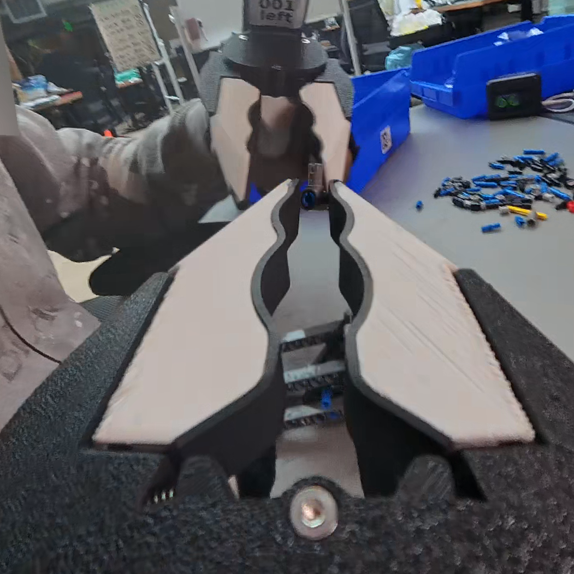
ok so the small black box located at column 513, row 96 and the chassis located at column 313, row 369, which one is further away from the camera in this shot
Answer: the small black box
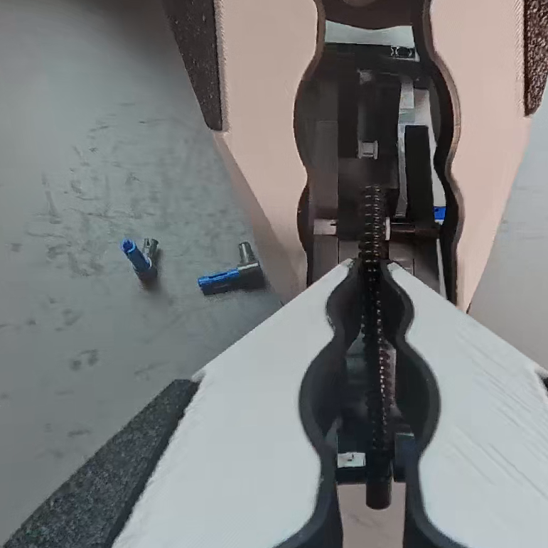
ok so the chassis located at column 360, row 114 and the black ribbed rod located at column 378, row 417, which one is further away from the camera in this shot
Answer: the chassis
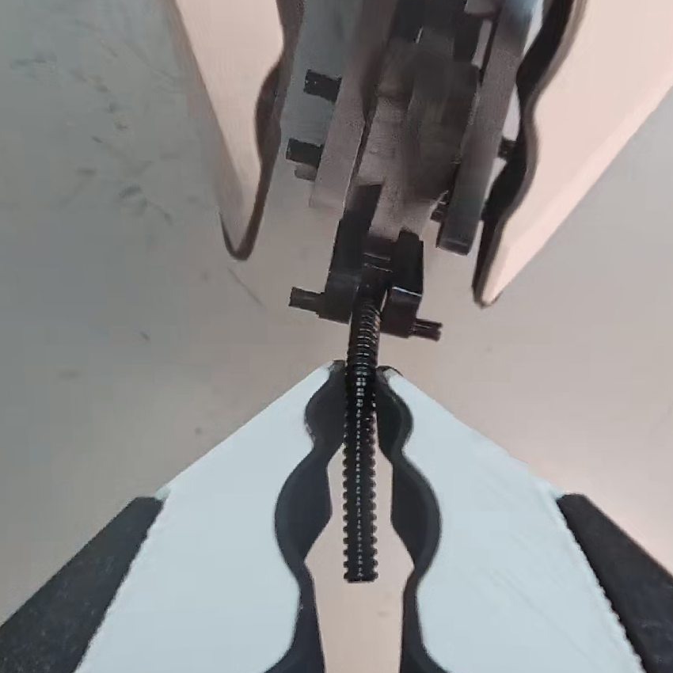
ok so the assembly located at column 431, row 73 and the rod located at column 361, row 484, which one is further away from the camera in this shot
Answer: the assembly
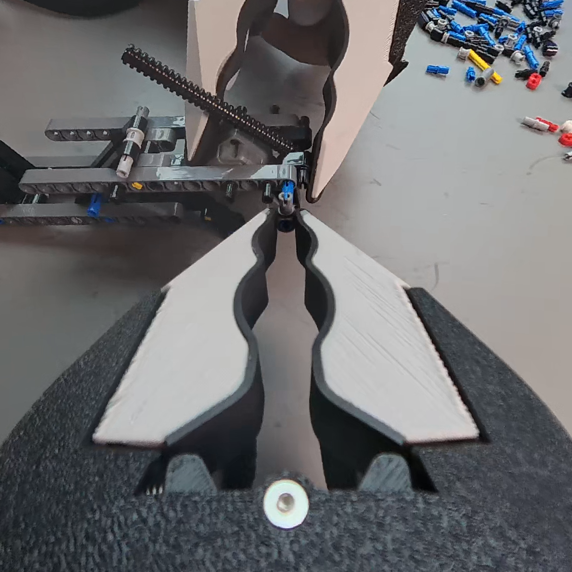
ok so the long black ribbed rod located at column 207, row 101 and point column 150, row 330, which one is further away from the camera in this shot
Answer: the long black ribbed rod located at column 207, row 101
